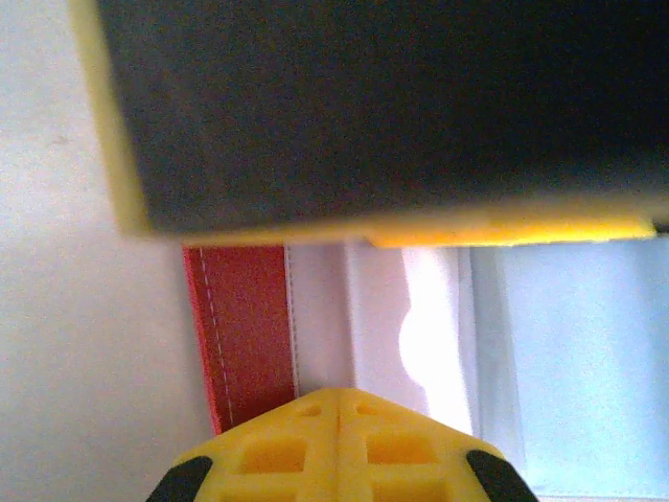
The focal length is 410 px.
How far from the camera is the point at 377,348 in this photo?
10.1 cm

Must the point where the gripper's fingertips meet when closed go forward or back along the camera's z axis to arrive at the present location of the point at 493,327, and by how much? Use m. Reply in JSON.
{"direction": "forward", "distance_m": 0.020}

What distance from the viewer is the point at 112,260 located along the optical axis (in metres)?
0.08

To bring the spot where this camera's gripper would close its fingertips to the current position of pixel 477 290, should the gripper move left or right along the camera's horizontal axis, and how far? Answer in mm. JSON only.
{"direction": "right", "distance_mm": 37}

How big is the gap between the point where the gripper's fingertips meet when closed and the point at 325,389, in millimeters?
11

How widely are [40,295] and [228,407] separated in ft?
0.14

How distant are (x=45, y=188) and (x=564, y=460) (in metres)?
0.15

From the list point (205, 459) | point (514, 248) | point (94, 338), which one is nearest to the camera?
point (205, 459)

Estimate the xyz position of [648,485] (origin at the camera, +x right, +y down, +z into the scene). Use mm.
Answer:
(94, 71, 123)

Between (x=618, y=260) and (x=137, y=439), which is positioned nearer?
(x=137, y=439)

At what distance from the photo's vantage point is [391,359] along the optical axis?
0.10 m

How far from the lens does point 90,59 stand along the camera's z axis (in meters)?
0.08

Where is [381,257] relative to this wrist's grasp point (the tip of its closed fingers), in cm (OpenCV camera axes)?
(1.0, -3.3, 0.8)

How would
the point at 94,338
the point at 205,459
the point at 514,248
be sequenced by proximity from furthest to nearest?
the point at 514,248 > the point at 94,338 > the point at 205,459

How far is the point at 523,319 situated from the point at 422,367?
34mm

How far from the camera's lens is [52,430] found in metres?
0.08

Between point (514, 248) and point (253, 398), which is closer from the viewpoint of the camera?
point (253, 398)

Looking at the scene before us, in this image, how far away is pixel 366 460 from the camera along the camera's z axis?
0.197 feet

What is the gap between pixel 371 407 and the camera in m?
0.08

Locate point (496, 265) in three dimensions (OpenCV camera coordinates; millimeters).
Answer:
(44, 4, 113)

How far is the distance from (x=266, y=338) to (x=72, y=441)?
42 mm

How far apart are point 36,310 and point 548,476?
138 millimetres

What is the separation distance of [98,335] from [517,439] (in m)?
0.11

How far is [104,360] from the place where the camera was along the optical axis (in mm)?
82

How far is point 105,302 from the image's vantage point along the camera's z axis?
8.2 cm

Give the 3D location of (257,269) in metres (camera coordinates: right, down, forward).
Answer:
(-0.017, 0.004, 0.091)

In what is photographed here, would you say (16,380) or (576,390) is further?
(576,390)
